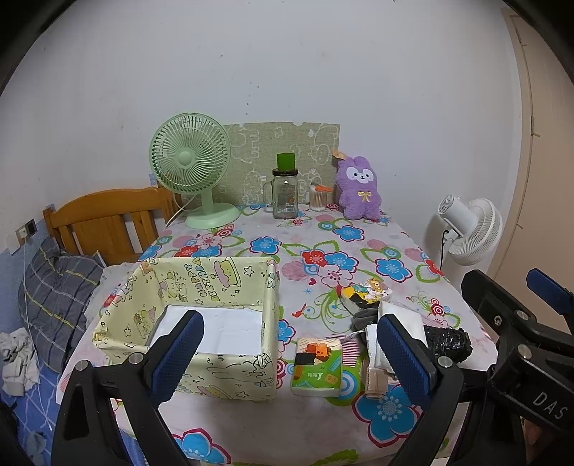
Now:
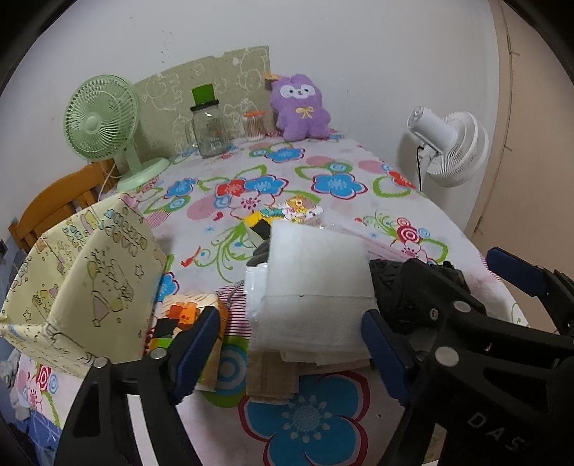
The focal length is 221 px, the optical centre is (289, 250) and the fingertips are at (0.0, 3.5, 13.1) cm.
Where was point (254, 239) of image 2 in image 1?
[348, 305]
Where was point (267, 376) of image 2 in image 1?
[378, 382]
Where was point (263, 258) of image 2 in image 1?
[368, 320]
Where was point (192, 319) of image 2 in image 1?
[326, 353]
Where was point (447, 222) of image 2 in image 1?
[462, 302]
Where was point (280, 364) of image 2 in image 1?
[384, 376]
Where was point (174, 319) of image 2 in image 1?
[312, 353]
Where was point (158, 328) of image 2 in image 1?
[299, 359]
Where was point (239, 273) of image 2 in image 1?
[340, 327]
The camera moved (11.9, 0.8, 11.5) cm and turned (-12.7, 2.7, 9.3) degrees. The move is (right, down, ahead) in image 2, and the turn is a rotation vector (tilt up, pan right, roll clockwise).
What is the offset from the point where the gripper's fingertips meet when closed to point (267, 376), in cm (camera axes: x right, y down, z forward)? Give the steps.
Same point in image 1: (378, 382)
Lens distortion: too large to triangulate
Depth ~ 11.3 cm
Right of the camera ~ -1.3 cm
Down from the camera ~ 7.3 cm
Offset = (right, down, depth) - fingertips = (-1.3, 7.3, 11.3) - (0.0, 3.5, 13.1) = (-1.3, 3.8, -1.8) cm
Would closing now pinch that exact spot? no
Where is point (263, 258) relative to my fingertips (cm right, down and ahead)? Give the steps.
Same point in image 1: (368, 320)
Lens distortion: too large to triangulate
Depth ~ 17.6 cm
Right of the camera = (x - centre x) * depth / focal length = (263 - 289) * 17.6 / 221 = -2.1 cm
Down from the camera = (y - centre y) * depth / focal length = (258 - 250) * 17.6 / 221 = 0.6 cm
Offset = (right, down, depth) - fingertips = (-2.1, 0.6, 17.6) - (0.0, 3.5, 13.1) = (-2.1, -2.9, 4.5) cm
Would closing now pinch that exact spot? no
